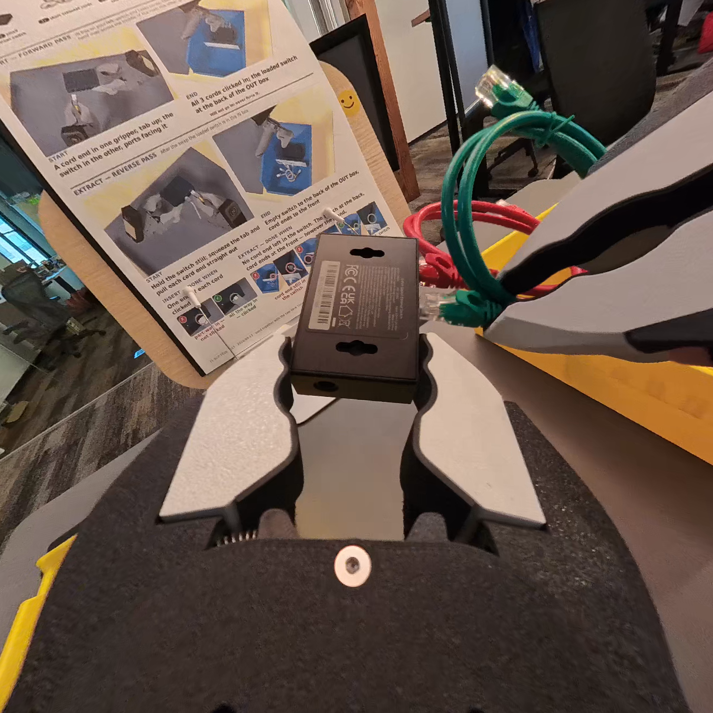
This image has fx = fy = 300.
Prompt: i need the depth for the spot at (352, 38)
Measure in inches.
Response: The depth is 26.3 inches.

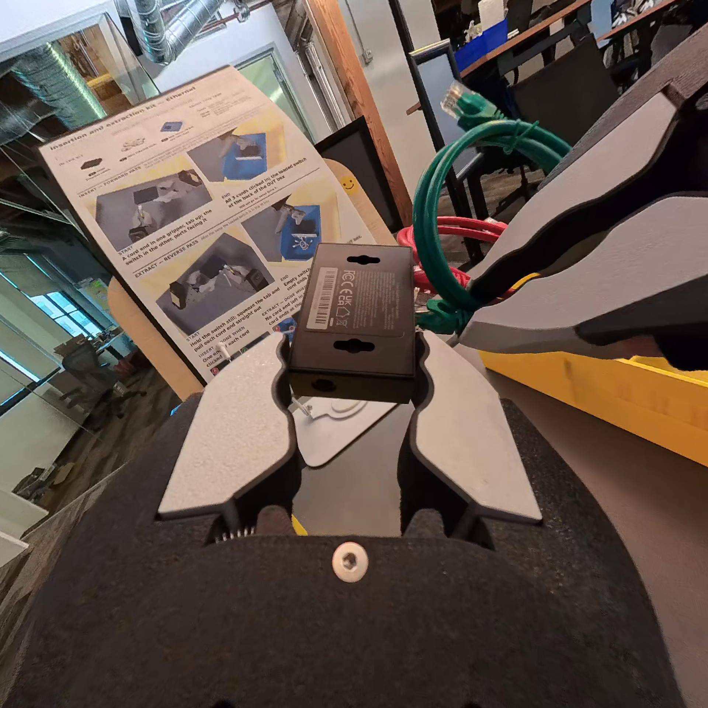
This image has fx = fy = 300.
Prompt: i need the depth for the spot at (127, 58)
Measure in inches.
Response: The depth is 79.5 inches.

